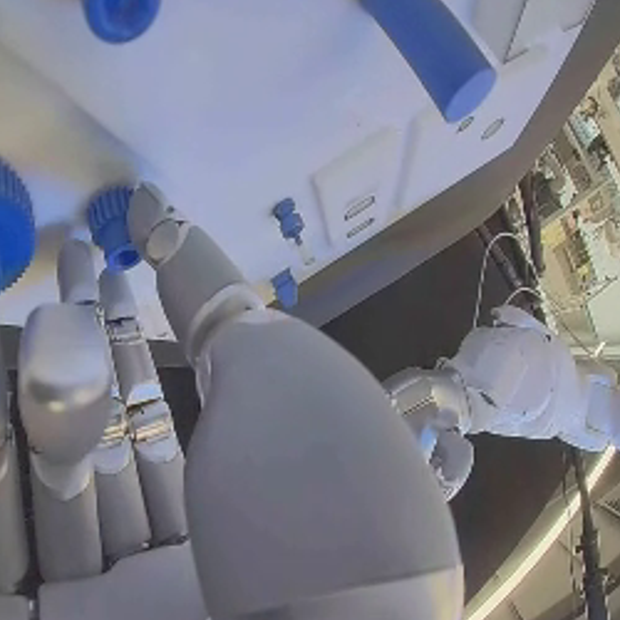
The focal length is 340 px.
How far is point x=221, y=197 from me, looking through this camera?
15.1 centimeters or so.

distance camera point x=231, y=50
8.8 centimeters, roughly.

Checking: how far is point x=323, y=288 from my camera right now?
The depth is 43.7 centimeters.

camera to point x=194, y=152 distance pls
Roughly 11.6 centimeters from the viewpoint.

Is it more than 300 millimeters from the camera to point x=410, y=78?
nope

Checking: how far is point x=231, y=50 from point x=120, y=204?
They're about 5.7 centimeters apart.

